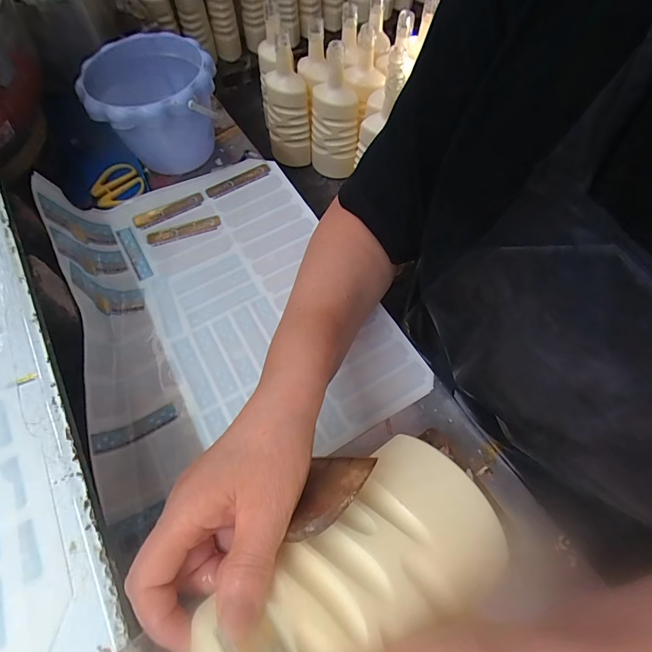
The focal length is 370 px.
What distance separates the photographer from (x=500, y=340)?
0.25m

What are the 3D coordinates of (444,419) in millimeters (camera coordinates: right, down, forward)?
(118, 93, 370)

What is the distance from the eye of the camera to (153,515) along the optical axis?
332mm

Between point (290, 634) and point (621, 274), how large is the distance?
241 millimetres

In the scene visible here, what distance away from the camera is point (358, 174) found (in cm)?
35.0

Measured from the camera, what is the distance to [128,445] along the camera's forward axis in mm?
356

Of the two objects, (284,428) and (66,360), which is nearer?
(284,428)

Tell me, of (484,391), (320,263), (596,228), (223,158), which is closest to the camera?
(596,228)

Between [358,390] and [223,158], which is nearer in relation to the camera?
[358,390]

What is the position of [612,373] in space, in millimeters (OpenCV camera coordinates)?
(161, 27, 209)

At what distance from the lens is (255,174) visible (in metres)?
0.51

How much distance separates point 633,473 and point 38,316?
411mm

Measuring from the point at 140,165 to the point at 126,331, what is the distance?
250mm

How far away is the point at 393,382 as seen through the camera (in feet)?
1.26

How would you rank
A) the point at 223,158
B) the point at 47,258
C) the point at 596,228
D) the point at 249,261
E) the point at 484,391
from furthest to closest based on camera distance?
the point at 223,158, the point at 249,261, the point at 47,258, the point at 484,391, the point at 596,228

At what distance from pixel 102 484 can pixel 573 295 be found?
392 mm

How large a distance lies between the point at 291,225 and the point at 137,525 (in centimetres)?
35.8

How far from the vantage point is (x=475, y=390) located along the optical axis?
0.917 feet

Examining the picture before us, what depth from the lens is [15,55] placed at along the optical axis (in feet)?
1.31

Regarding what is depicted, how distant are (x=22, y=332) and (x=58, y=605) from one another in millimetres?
179

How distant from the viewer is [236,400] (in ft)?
1.24

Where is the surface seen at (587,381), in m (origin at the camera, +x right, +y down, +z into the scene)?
(0.154, 0.032, 0.219)

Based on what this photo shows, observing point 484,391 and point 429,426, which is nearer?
point 484,391
